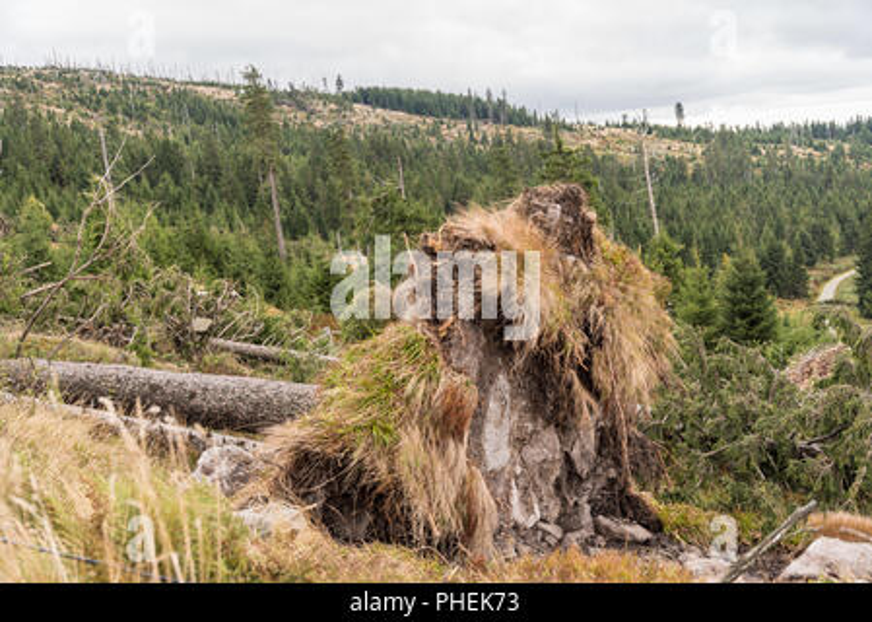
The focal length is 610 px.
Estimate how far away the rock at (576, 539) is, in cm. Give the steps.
Endpoints: (562, 539), (590, 539)
Actual size: about 21.0 cm
Size in the image = 590 - 562 = 28 px
Depth = focal length * actual size / size in the image = 610 * 21.0 / 28 = 457.5 cm
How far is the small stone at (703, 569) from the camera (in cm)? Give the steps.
Endpoints: (680, 557), (731, 565)
Actual size: about 34.1 cm
Size in the image = sqrt((731 - 680)^2 + (565 - 557)^2) = 52 px
Depth = focal length * actual size / size in the image = 610 * 34.1 / 52 = 400.0 cm
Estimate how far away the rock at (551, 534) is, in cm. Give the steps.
Endpoints: (537, 523), (560, 541)
Actual size: about 22.1 cm
Size in the image = sqrt((560 - 537)^2 + (541 - 523)^2) = 29 px
Depth = focal length * actual size / size in the image = 610 * 22.1 / 29 = 464.9 cm
